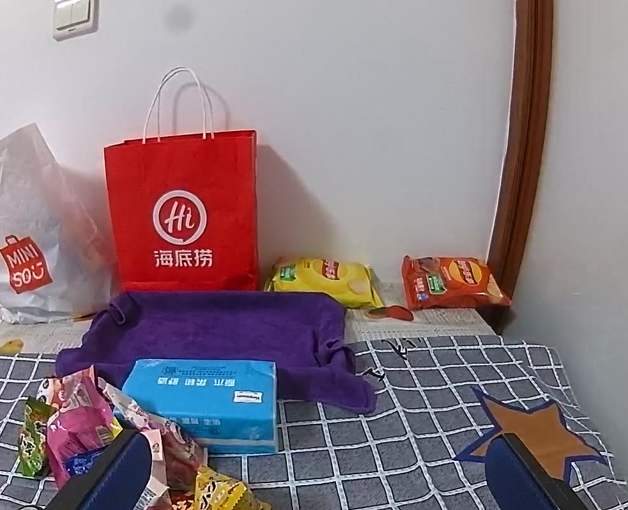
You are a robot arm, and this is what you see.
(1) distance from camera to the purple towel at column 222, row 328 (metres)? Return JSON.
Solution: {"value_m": 0.550}
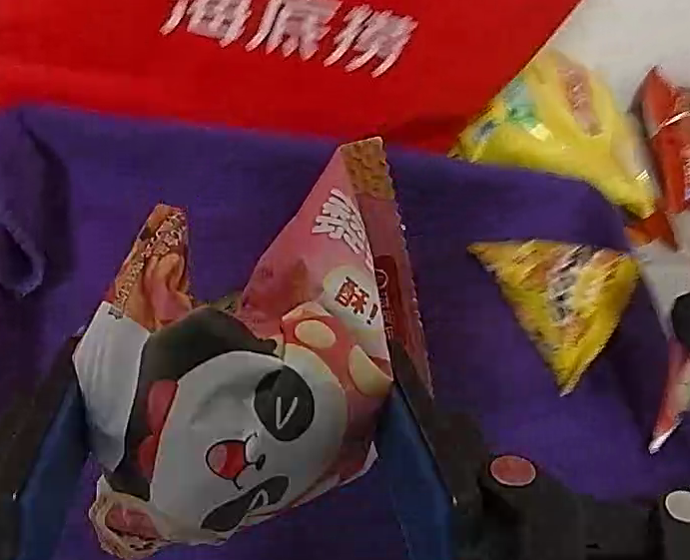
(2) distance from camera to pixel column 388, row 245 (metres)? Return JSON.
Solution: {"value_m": 0.127}
